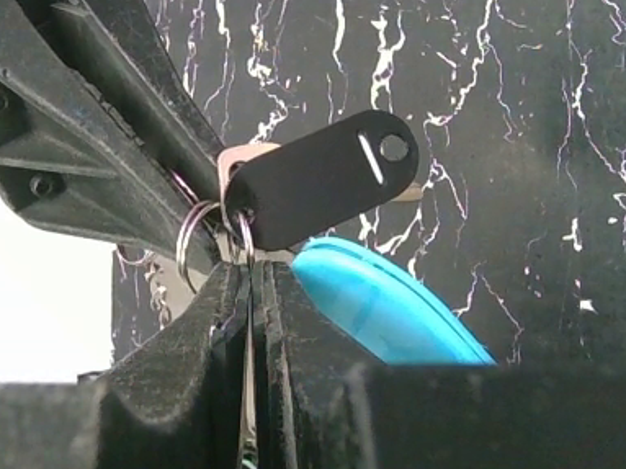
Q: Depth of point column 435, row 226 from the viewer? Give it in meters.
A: 0.387 meters
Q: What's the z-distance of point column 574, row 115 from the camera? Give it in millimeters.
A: 327 millimeters
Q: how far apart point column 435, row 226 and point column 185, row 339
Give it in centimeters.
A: 30.5 centimeters
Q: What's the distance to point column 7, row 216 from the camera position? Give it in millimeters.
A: 655 millimeters
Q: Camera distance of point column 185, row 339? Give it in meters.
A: 0.096 meters
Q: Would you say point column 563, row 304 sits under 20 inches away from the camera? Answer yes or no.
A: yes
